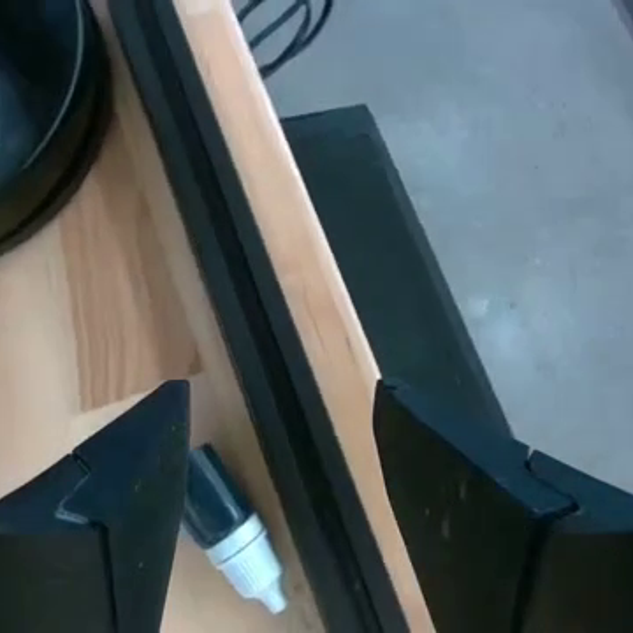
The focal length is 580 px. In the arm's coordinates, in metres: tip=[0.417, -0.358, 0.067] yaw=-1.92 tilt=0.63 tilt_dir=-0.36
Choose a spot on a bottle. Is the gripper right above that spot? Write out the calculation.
Bottle: at (227, 526)
Going straight down, the gripper lands at: (277, 434)
Offset right in the picture ≈ -0.013 m
Offset up in the picture ≈ -0.025 m
Picture right, in the arm's axes = (cos(yaw), sin(yaw)) = (cos(-1.92), sin(-1.92)) = (-0.342, -0.940)
Picture up, in the arm's axes = (-sin(yaw), cos(yaw)) = (0.940, -0.342)
Move = offset right × picture right + offset up × picture up = -0.013 × (-0.342, -0.940) + (-0.025) × (0.940, -0.342) = (-0.019, 0.021) m
Target = tip + move = (0.417, -0.358) + (-0.019, 0.021) = (0.398, -0.337) m
Distance to move = √((-0.019)² + 0.021²) = 0.028 m
Lined up (within 0.02 m)? 0.028 ≥ 0.02, so no
